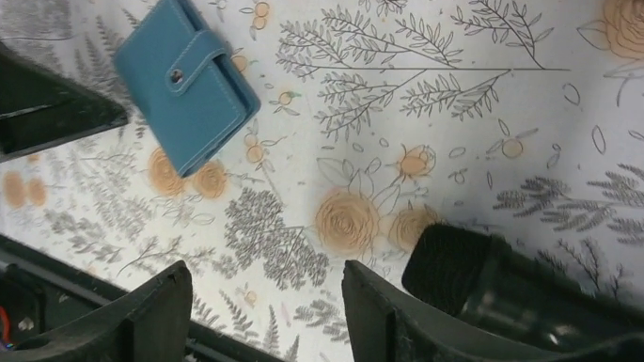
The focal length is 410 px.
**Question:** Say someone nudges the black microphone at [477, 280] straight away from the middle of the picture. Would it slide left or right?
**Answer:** right

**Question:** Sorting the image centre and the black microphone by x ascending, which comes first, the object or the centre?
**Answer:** the centre

